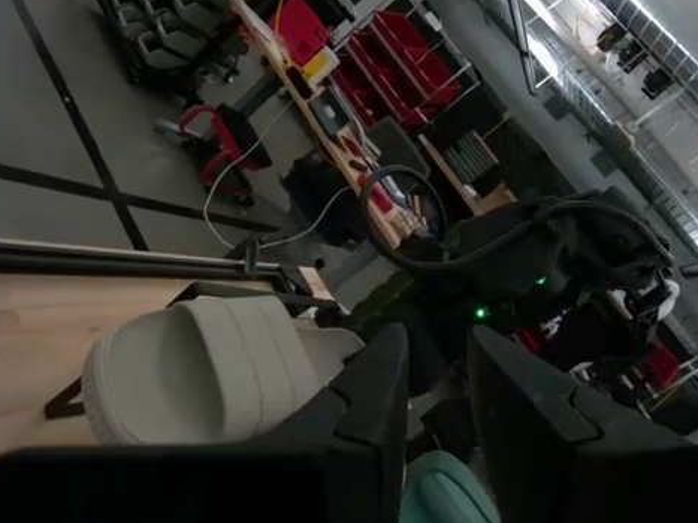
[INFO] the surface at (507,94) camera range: 475.2 cm.
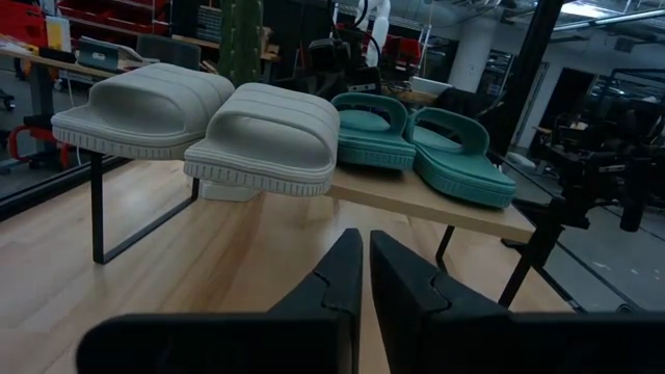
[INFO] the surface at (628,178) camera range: 71.1 cm.
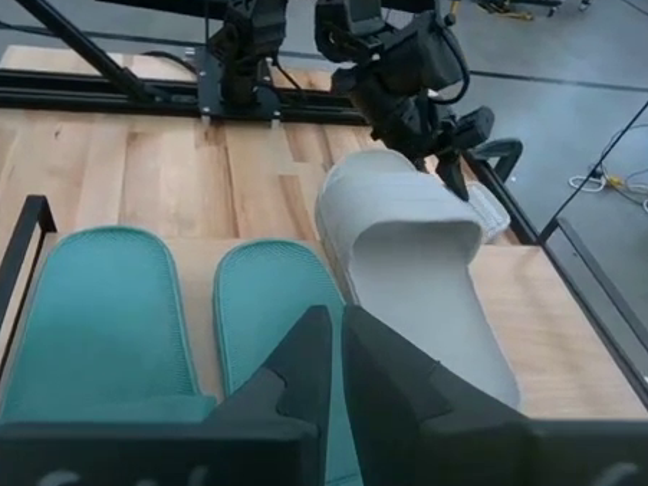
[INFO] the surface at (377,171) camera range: 36.2 cm.
